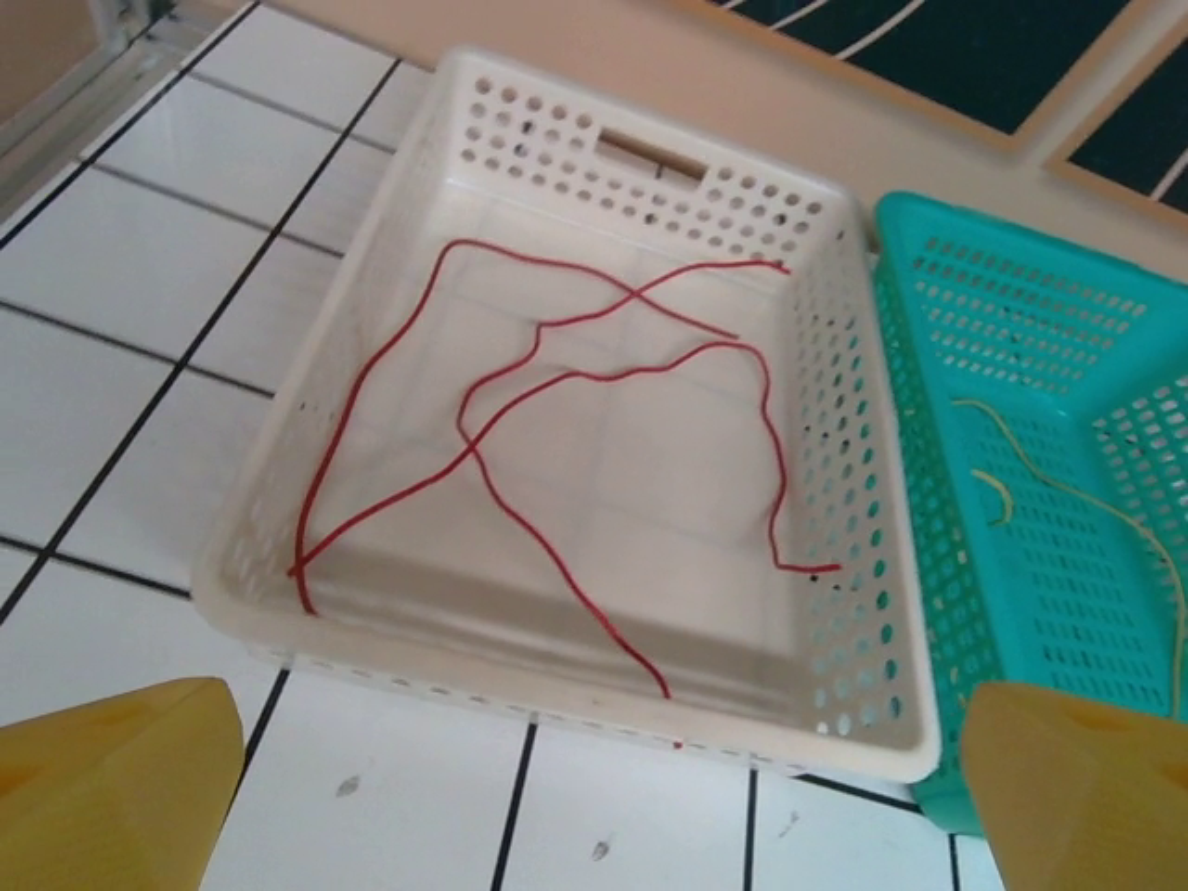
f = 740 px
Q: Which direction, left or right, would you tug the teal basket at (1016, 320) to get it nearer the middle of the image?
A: left
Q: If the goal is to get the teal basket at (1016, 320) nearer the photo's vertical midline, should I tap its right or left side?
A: right
